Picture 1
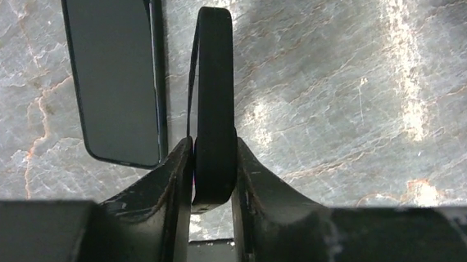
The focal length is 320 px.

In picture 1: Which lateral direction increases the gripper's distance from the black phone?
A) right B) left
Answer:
A
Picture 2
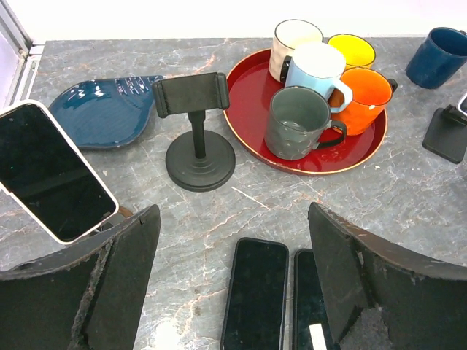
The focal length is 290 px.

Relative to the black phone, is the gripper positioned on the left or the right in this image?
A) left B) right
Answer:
A
